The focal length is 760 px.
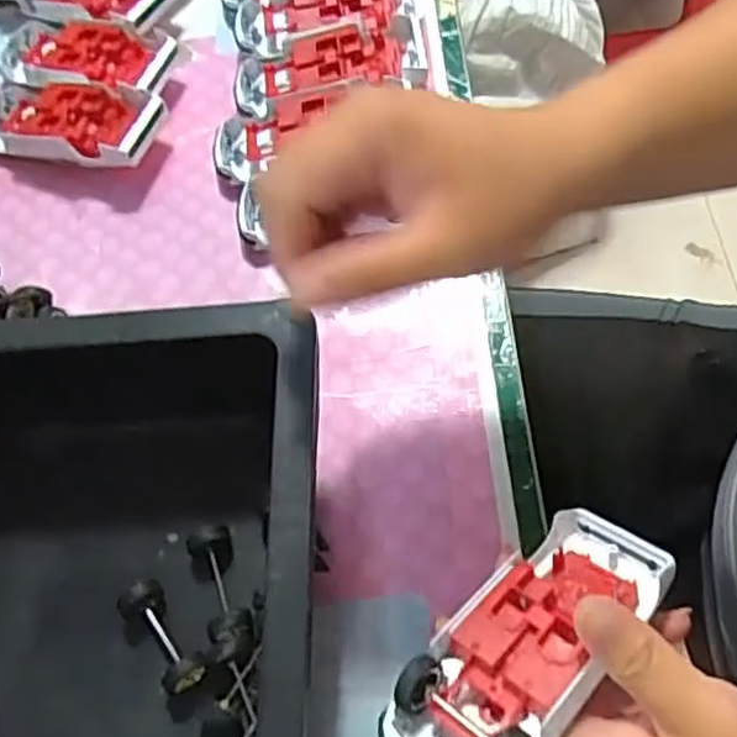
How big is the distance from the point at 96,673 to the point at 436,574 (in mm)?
165

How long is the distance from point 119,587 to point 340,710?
125 millimetres

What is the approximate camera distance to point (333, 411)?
430 mm

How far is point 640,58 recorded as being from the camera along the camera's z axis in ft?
1.01

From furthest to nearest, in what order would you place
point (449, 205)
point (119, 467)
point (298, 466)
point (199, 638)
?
1. point (119, 467)
2. point (199, 638)
3. point (298, 466)
4. point (449, 205)

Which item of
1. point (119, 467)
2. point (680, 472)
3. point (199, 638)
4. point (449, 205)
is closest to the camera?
point (449, 205)

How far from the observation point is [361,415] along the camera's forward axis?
1.404ft

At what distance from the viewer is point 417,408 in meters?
0.43

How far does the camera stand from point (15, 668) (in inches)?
15.63

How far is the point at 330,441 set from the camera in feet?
1.38

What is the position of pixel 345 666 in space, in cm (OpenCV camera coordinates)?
(-0.8, 13.9, 37.9)

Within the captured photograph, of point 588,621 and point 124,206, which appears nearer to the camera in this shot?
point 588,621

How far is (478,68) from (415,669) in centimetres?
82.6

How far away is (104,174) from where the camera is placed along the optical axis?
0.52 meters

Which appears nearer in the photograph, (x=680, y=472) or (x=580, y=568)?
(x=580, y=568)

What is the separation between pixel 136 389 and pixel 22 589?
4.36 inches

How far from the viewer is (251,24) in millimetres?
541

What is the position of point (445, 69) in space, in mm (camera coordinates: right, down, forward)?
(55, -209, 515)

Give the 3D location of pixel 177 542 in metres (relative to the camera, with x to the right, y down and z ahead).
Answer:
(-0.093, 0.085, 0.408)

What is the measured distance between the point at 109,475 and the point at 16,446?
5.7 cm

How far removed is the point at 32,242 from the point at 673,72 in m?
0.40

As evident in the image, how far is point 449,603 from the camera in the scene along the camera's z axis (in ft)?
1.25
